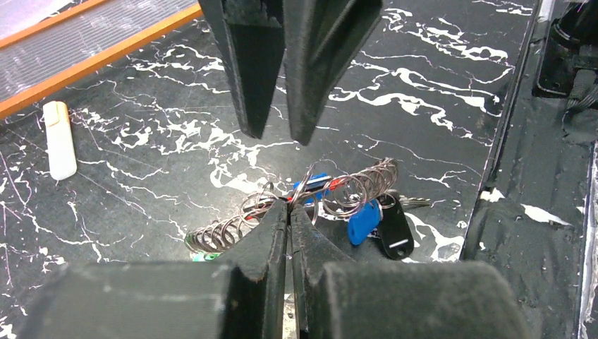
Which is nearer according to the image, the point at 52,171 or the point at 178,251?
the point at 178,251

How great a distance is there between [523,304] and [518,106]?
18.4 cm

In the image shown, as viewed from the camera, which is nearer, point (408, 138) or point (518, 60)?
point (408, 138)

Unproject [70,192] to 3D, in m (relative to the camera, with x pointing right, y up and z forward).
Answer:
(-0.219, -0.020, 0.296)

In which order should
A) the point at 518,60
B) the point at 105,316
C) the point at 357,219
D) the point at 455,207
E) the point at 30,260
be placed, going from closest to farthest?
the point at 105,316, the point at 357,219, the point at 455,207, the point at 30,260, the point at 518,60

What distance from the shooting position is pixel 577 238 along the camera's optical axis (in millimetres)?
215

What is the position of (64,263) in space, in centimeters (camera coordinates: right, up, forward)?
(-19.3, -7.7, 25.3)

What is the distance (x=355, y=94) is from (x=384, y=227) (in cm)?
15.7

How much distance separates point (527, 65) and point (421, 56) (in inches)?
4.11

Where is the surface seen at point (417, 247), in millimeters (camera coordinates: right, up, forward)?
(91, -55, 224)

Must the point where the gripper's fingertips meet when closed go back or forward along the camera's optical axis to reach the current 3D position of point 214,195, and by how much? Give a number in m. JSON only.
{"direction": "forward", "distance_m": 0.123}

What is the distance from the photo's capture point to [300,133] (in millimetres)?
138

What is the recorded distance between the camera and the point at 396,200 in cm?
22.3

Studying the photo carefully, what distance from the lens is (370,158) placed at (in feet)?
0.899

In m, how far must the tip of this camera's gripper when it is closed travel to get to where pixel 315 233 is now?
0.052

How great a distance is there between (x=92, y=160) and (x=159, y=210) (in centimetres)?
11.2

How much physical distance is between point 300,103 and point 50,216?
0.286m

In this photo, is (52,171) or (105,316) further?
(52,171)

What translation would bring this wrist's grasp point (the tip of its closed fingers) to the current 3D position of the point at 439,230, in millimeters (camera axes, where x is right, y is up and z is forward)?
(113, -26, 80)

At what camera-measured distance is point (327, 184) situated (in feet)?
0.533

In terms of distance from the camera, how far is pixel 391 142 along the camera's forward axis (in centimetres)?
28.0

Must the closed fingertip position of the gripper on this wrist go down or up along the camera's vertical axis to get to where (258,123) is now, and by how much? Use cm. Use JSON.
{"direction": "up", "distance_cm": 4.3}

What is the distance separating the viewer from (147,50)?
0.419 m

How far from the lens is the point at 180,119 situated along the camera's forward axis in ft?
1.090

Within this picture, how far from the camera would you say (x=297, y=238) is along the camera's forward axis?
3.84 inches

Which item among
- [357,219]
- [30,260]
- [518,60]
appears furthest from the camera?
[518,60]

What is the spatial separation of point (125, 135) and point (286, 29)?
10.97 inches
